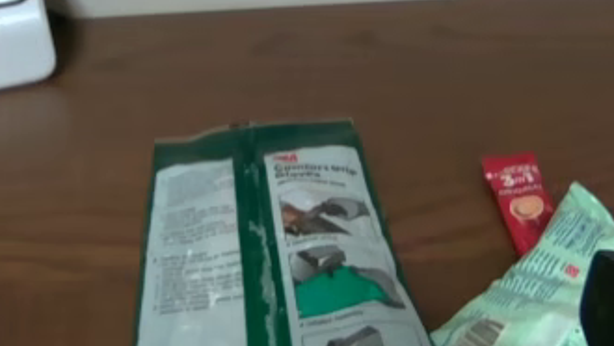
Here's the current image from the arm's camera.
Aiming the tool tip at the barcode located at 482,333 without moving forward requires 0.092 m to the right and 0.132 m down.
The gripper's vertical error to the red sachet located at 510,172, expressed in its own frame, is 0.122 m down.
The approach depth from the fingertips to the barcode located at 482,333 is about 0.123 m.
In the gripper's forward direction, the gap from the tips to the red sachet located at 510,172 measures 0.238 m.
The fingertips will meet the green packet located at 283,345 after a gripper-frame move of 0.006 m to the right, 0.134 m down and 0.118 m forward.
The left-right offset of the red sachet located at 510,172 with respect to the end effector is 0.144 m to the right.
